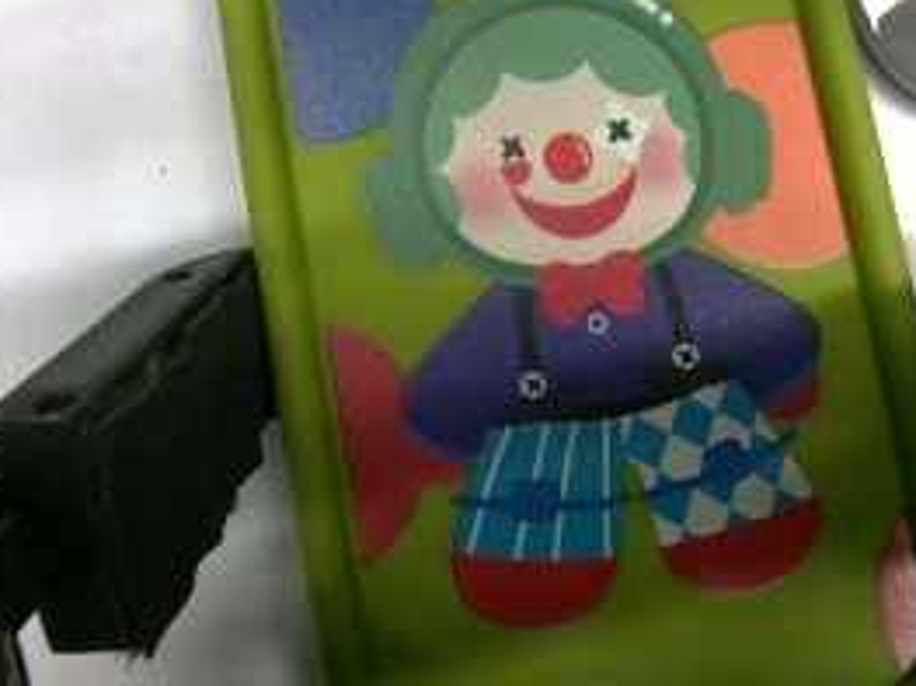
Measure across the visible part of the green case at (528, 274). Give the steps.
Real size ≈ 7.4 cm
Edge pixels: (269, 314), (892, 220)
Size in the image = sqrt((892 - 269)^2 + (314 - 220)^2) = 630 px
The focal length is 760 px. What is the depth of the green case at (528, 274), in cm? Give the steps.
Distance = focal length * real size / size in the image = 760 * 7.4 / 630 = 8.9 cm
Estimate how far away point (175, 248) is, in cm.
10.1
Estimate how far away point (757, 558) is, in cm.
8.7
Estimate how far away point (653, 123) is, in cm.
9.1
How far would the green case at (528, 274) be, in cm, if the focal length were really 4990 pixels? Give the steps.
Distance = focal length * real size / size in the image = 4990 * 7.4 / 630 = 58.6 cm
